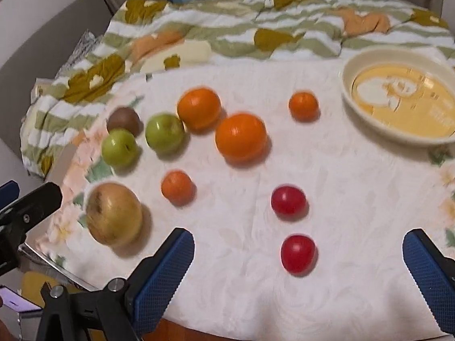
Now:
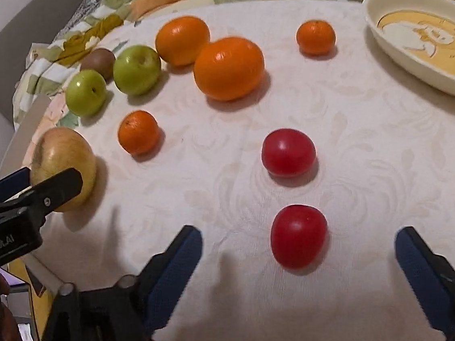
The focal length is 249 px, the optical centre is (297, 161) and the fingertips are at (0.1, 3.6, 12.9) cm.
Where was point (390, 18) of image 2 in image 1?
[362, 77]
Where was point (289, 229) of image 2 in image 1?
[292, 250]
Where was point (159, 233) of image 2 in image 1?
[202, 258]
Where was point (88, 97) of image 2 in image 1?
[123, 154]
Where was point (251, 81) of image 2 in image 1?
[258, 147]
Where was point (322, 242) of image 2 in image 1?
[313, 257]
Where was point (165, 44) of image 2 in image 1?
[186, 112]
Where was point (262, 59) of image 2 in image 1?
[264, 128]
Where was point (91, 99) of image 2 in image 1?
[125, 155]
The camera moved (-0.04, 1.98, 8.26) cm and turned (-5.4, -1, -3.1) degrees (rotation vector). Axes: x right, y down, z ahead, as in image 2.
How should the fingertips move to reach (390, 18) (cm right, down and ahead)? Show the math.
Match in image 1: (362, 77)
Lens distortion: too large to triangulate
Estimated depth ~ 24.6 cm
Right of the camera ~ 11.0 cm
Down from the camera ~ -17.0 cm
From the fingertips = (right, down, depth) - fingertips = (11.0, -17.0, 24.6) - (0.1, 3.6, 12.9) = (10.9, -20.6, 11.7) cm
Between the fingers? no
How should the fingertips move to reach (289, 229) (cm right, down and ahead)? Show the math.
Match in image 1: (292, 250)
Lens distortion: small
With the camera's turn undone = (292, 250) rotated by (5.4, 1, 3.1) degrees = (292, 224)
Parallax in y = 224 - 229 = -5 px, too small to triangulate
Estimated depth ~ 11.9 cm
Right of the camera = (x - centre x) * depth / focal length = (289 - 297) * 11.9 / 249 = -0.4 cm
Down from the camera = (y - centre y) * depth / focal length = (229 - 161) * 11.9 / 249 = 3.2 cm
From the fingertips = (right, down, depth) - fingertips = (-0.4, 3.2, 11.9) - (0.1, 3.6, 12.9) = (-0.5, -0.4, -1.0) cm
Between the fingers? yes
